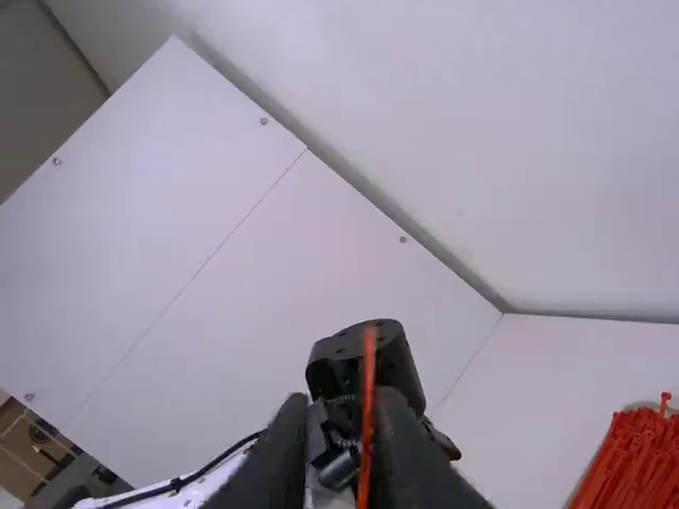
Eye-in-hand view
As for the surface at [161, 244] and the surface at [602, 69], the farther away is the surface at [161, 244].
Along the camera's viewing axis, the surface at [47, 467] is 2.284 m out.
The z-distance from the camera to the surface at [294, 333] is 0.895 m.
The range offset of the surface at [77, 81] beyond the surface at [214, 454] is 0.748 m.
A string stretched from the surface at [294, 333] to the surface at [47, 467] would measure 2.291 m.
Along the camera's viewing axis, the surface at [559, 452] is 0.587 m out.
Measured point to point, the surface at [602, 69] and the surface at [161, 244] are 0.797 m apart.
